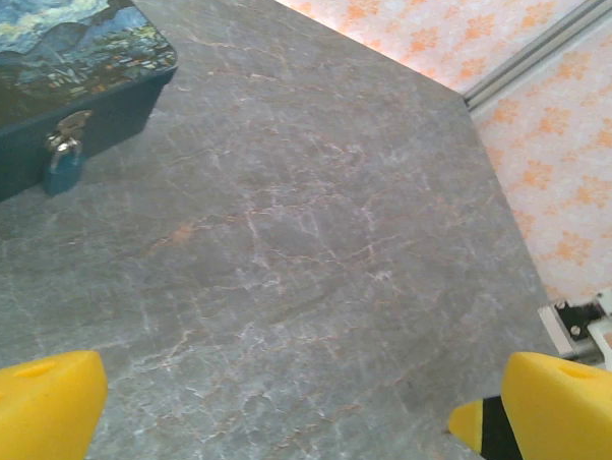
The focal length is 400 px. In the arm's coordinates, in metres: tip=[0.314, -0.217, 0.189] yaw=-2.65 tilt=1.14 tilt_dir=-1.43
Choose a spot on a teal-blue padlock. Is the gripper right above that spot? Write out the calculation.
Teal-blue padlock: at (63, 169)
Spot straight below the gripper: (112, 429)
Error right in the image ≈ -0.066 m
Error up in the image ≈ 0.134 m
Image right, in the arm's axes = (cos(yaw), sin(yaw)) = (cos(-2.65), sin(-2.65)) = (-0.882, -0.472)
Image up, in the arm's axes = (-sin(yaw), cos(yaw)) = (0.472, -0.882)
Move = error right × image right + error up × image up = -0.066 × (-0.882, -0.472) + 0.134 × (0.472, -0.882) = (0.121, -0.087) m
Goal = tip + move = (0.314, -0.217) + (0.121, -0.087) = (0.435, -0.304) m
Distance to move = √(0.121² + (-0.087)²) = 0.149 m
Lined up (within 0.02 m)? 0.149 ≥ 0.02, so no
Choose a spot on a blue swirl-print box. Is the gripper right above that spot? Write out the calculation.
Blue swirl-print box: at (49, 39)
Spot straight below the gripper: (112, 429)
Error right in the image ≈ -0.094 m
Error up in the image ≈ 0.176 m
Image right, in the arm's axes = (cos(yaw), sin(yaw)) = (cos(-2.65), sin(-2.65)) = (-0.882, -0.472)
Image up, in the arm's axes = (-sin(yaw), cos(yaw)) = (0.472, -0.882)
Move = error right × image right + error up × image up = -0.094 × (-0.882, -0.472) + 0.176 × (0.472, -0.882) = (0.166, -0.111) m
Goal = tip + move = (0.314, -0.217) + (0.166, -0.111) = (0.480, -0.328) m
Distance to move = √(0.166² + (-0.111)²) = 0.200 m
Lined up (within 0.02 m)? 0.200 ≥ 0.02, so no
